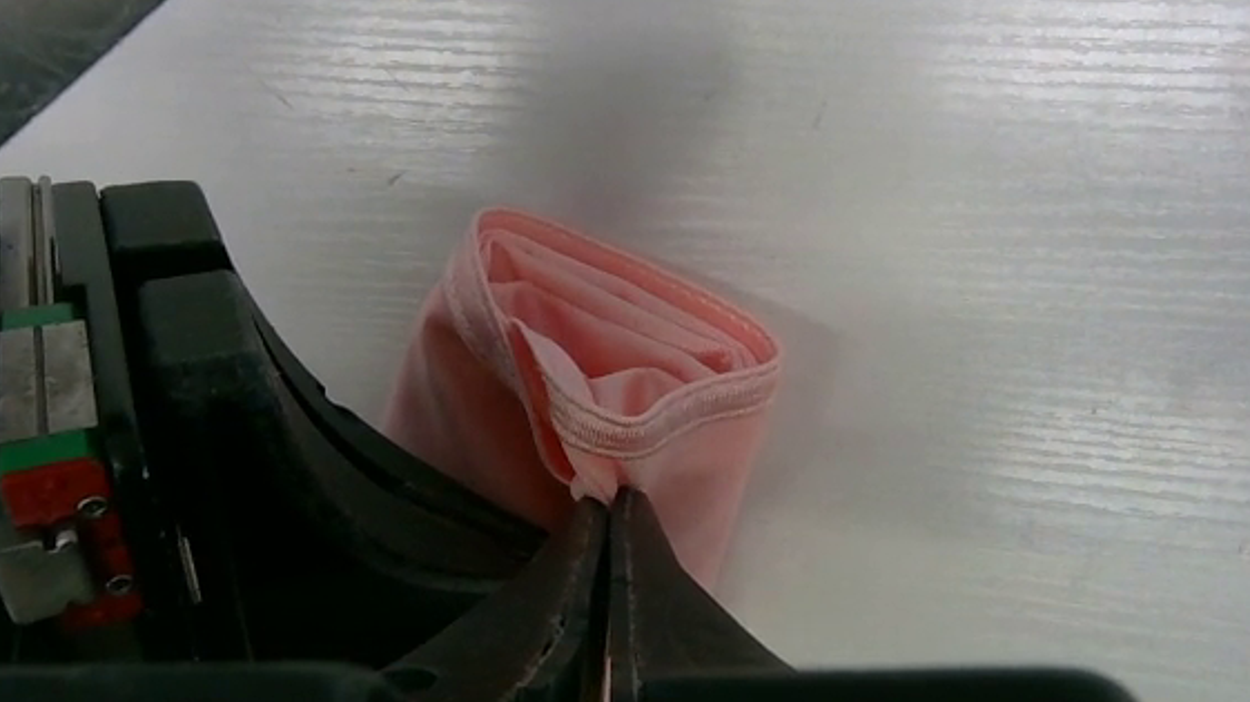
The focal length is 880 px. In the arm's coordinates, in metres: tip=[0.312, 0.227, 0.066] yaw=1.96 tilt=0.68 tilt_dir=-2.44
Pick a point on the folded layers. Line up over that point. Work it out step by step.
Folded layers: pixel (618, 373)
Where the gripper would land: (667, 448)
Error right in the image: about -0.002 m
Error up in the image: about 0.021 m
Image right, in the arm's axes = (cos(yaw), sin(yaw)) = (cos(1.96), sin(1.96)) = (-0.379, 0.925)
Image up, in the arm's axes = (-sin(yaw), cos(yaw)) = (-0.925, -0.379)
Move = error right * image right + error up * image up = -0.002 * (-0.379, 0.925) + 0.021 * (-0.925, -0.379) = (-0.019, -0.010) m
Target = tip + move = (0.312, 0.227) + (-0.019, -0.010) = (0.293, 0.217) m
Length of the move = sqrt((-0.019)^2 + (-0.010)^2) = 0.021 m
Lined up to begin with (within 0.02 m)? 0.021 >= 0.02, so no
